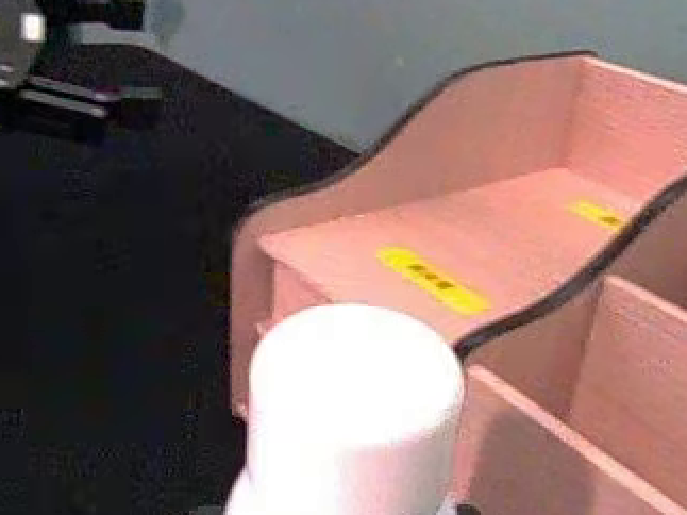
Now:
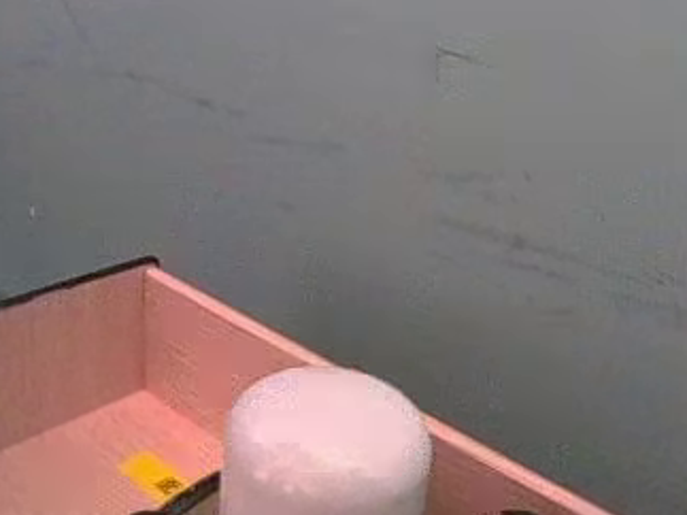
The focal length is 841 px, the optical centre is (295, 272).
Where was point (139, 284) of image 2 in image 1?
[578, 70]
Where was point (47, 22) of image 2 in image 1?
out of view
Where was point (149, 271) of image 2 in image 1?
[587, 60]
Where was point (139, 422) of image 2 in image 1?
[567, 185]
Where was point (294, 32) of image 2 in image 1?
out of view
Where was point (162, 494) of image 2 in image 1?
[609, 226]
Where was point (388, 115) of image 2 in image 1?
out of view
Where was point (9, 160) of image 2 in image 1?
[382, 14]
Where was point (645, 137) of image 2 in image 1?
out of view
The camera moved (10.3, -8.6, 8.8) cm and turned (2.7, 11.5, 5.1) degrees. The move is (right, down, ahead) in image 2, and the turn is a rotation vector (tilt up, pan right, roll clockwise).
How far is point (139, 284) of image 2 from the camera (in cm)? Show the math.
In image 1: (578, 70)
Lens distortion: small
With the camera's turn undone = (578, 70) rotated by (-2.7, -11.5, -5.1) degrees = (382, 104)
Parallax in x = 382 - 139 = 243 px
Pixels from centre = 382 - 295 = 87 px
Depth = (focal length · move right - pixels from centre · move ahead) / parallax = (841 · 10.3 - 87 · 8.8) / 243 = (8662.3 - 765.6) / 243 = 7896.7 / 243 = 32.5 cm
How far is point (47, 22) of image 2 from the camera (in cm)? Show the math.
In image 1: out of view, so can't triangulate
Depth ≈ 45.0 cm
